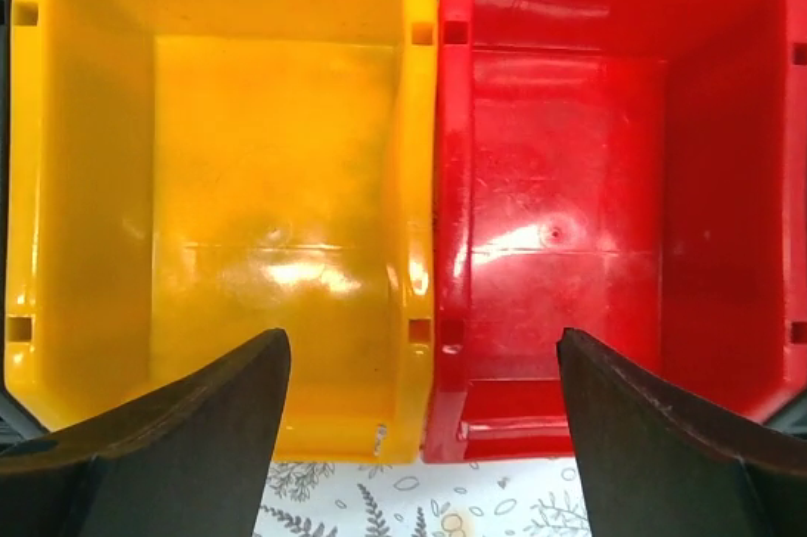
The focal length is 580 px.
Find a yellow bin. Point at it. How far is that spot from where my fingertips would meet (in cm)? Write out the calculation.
Where the fingertips would meet: at (422, 343), depth ≈ 14.9 cm
Yellow bin: at (223, 71), depth ≈ 24.1 cm
Ahead = object depth - fingertip depth = 24.1 - 14.9 = 9.2 cm
Right of the fingertips ≈ -8.4 cm
Down from the fingertips ≈ -10.2 cm
Total distance = sqrt(ahead^2 + right^2 + down^2) = sqrt(9.2^2 + (-8.4)^2 + (-10.2)^2) = 16.1 cm
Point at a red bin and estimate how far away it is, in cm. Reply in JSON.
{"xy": [626, 77], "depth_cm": 25.5}
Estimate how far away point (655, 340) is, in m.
0.260
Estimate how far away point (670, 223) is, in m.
0.253
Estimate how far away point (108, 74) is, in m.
0.198
